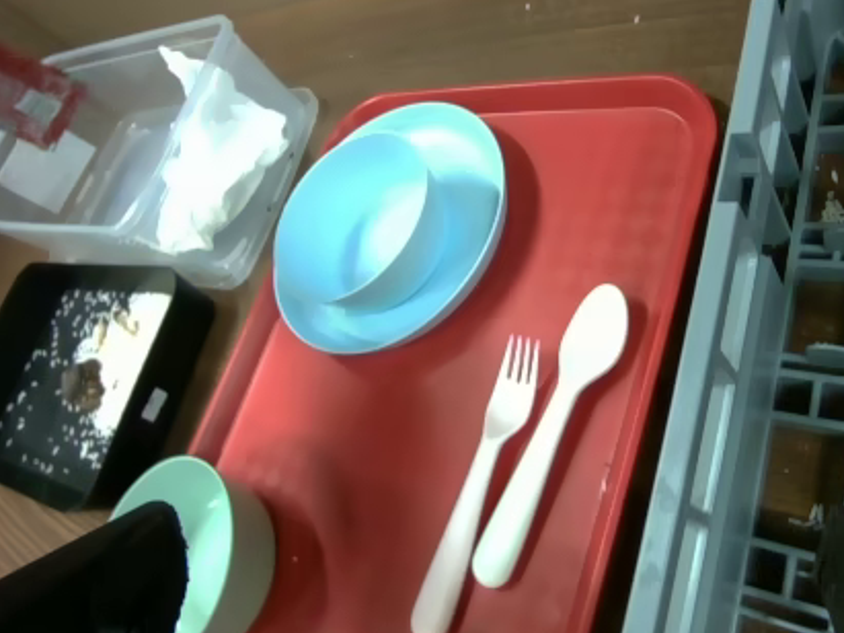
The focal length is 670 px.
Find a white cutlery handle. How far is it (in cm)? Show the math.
Location: (512, 518)
Opposite edges: (484, 585), (569, 386)
Apparent size = √((569 − 484)² + (585 − 386)²) = 216 px
Physical size ≈ 10.2 cm
Depth = focal length × physical size / apparent size = 670 × 10.2 / 216 = 31.6 cm
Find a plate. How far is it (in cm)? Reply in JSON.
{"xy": [452, 138], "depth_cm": 44.7}
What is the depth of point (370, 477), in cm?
38.2
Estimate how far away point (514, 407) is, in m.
0.35
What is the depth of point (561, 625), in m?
0.30
